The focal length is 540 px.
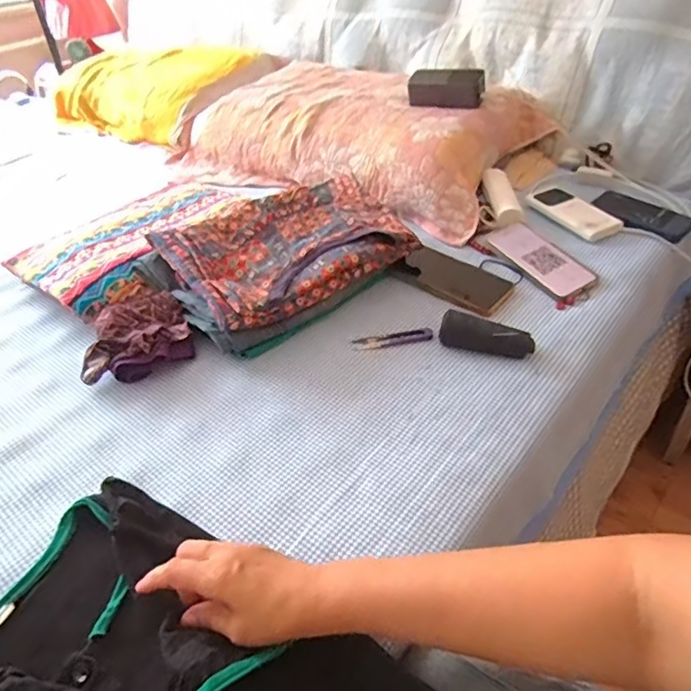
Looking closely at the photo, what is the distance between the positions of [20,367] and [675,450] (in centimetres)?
114.7

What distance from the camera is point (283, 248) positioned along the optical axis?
2.353 feet

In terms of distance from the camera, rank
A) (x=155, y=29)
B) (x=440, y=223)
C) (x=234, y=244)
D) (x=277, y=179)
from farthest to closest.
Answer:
(x=155, y=29)
(x=277, y=179)
(x=440, y=223)
(x=234, y=244)

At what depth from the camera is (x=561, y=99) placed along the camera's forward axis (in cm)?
101.1

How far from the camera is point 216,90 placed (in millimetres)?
1213

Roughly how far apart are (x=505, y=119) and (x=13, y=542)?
3.211ft

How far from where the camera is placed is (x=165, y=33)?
166.5 cm

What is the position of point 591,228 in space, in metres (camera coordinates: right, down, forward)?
(0.378, -0.180, 0.824)

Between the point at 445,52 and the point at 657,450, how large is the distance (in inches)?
36.99

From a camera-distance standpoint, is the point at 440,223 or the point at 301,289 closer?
the point at 301,289

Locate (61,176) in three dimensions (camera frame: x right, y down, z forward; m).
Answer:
(-0.624, -0.370, 1.176)

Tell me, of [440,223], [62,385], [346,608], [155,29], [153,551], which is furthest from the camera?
[155,29]

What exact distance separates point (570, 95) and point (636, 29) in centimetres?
13.7

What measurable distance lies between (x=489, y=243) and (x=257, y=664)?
2.074ft

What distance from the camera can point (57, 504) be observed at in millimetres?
514

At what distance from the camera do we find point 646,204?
86.2 centimetres

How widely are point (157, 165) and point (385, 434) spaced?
0.886 m

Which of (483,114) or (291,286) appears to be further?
(483,114)

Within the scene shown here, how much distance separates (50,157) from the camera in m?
1.266

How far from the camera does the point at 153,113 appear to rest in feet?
3.973

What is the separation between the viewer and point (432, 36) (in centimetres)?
113.7

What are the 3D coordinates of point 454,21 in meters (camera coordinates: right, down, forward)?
(0.224, -0.667, 1.102)

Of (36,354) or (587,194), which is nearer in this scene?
(36,354)
